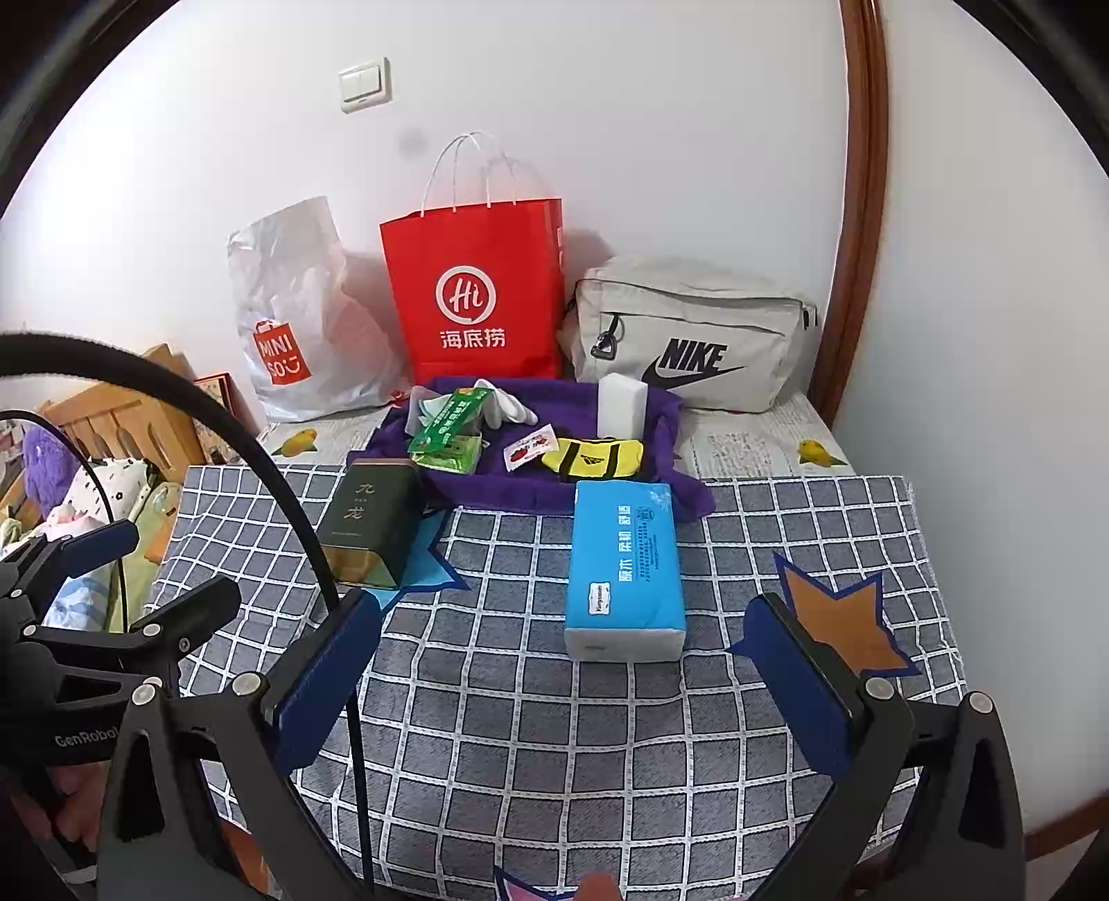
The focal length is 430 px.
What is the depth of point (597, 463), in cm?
46.2
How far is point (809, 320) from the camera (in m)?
0.617
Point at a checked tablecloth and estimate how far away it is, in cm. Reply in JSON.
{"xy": [554, 728], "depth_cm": 27.3}
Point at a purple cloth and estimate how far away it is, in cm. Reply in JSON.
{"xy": [486, 485], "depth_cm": 42.5}
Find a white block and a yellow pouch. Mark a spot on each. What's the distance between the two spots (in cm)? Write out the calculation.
White block: at (622, 406), depth ≈ 47.9 cm
Yellow pouch: at (593, 458), depth ≈ 47.1 cm
Gap across the image ≈ 6.9 cm
Depth gap = 47.9 - 47.1 = 0.8 cm
Total distance = √(gap across the image² + depth gap²) = √(6.9² + 0.8²) = 6.9 cm
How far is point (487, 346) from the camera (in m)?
0.573
